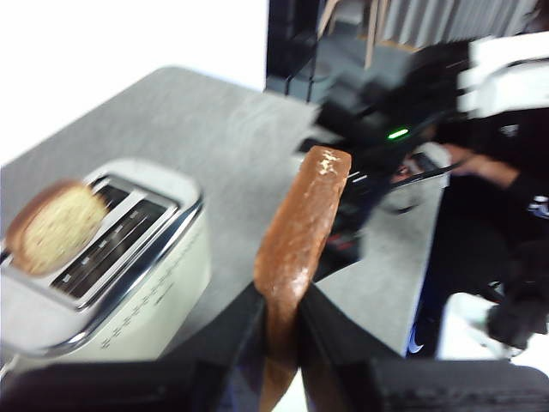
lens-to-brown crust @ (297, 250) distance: 108 mm
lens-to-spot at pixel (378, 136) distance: 342 mm
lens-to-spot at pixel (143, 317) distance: 417 mm
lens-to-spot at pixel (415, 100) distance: 342 mm
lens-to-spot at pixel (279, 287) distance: 104 mm
